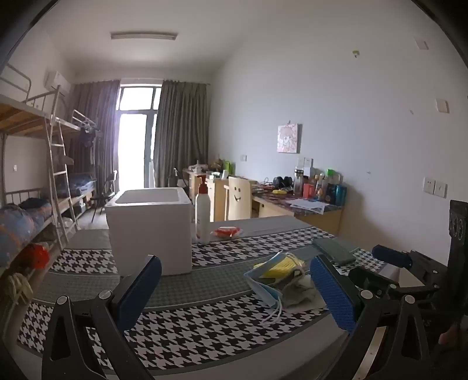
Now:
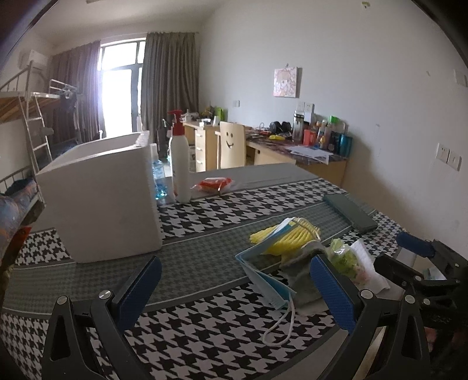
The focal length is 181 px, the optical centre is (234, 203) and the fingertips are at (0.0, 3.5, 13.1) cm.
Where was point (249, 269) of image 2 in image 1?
[253, 282]
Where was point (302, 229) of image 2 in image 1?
[290, 260]
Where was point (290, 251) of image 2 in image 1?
[281, 275]
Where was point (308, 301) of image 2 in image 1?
[292, 304]
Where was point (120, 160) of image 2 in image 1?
[170, 210]
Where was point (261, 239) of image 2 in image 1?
[260, 265]
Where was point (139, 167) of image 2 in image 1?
[184, 216]
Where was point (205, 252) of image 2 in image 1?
[222, 275]
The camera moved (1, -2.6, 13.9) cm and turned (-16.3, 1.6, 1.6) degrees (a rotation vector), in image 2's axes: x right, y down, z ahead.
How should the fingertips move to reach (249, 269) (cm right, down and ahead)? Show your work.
In image 1: (253, 282)
Lens distortion: too large to triangulate
Estimated depth ≈ 20.8 cm
Right of the camera ≈ 1.8 cm
Down from the camera ≈ 8.0 cm
Offset = (right, down, depth) - fingertips = (1.8, 8.0, 20.8) - (0.0, 3.5, 13.1) = (1.8, 4.5, 7.7) cm
Between the fingers? no
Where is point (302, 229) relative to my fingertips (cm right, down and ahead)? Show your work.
In image 1: (290, 260)
Lens distortion: too large to triangulate
Estimated depth ≈ 29.7 cm
Right of the camera ≈ 11.7 cm
Down from the camera ≈ 4.4 cm
Offset = (right, down, depth) - fingertips = (11.7, 4.4, 29.7) - (0.0, 3.5, 13.1) = (11.7, 0.9, 16.6) cm
Between the fingers? no
